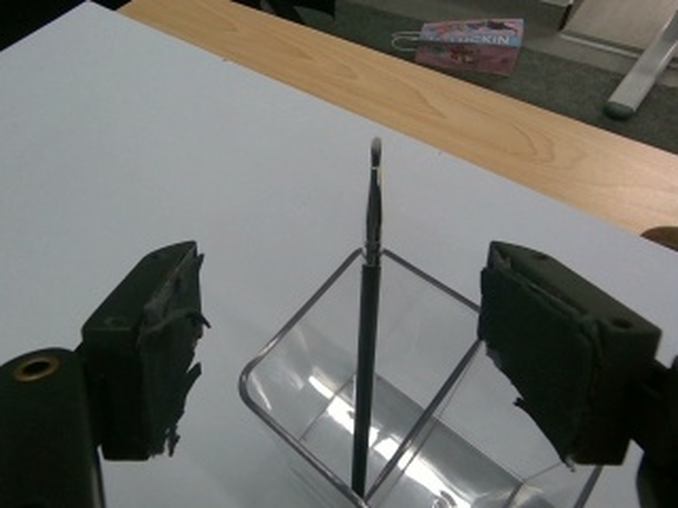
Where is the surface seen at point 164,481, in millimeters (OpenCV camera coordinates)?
(-79, 102, 200)

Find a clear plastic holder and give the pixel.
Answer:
(401, 422)

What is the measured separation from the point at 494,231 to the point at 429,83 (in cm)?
16.5

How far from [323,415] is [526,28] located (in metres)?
1.593

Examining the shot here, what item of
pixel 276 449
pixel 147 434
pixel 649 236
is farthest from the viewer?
pixel 649 236

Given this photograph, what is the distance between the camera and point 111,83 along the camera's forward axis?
1.188ft

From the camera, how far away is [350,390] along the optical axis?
221mm

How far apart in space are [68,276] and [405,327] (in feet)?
0.673

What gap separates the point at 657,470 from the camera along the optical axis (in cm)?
6.8

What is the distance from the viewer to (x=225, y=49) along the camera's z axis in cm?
41.8

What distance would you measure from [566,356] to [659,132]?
4.644 ft

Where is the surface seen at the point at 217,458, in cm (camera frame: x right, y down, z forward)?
(-5.6, 9.3, 20.5)

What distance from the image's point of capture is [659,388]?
2.77 inches

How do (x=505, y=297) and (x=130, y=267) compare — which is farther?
(x=130, y=267)

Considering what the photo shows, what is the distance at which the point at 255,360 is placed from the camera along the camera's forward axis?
0.407 feet

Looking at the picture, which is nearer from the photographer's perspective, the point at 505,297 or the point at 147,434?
the point at 147,434

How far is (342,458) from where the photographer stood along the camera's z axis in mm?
204

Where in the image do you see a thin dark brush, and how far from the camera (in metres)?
(367, 350), 0.155 metres

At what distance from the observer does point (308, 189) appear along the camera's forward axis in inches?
11.58
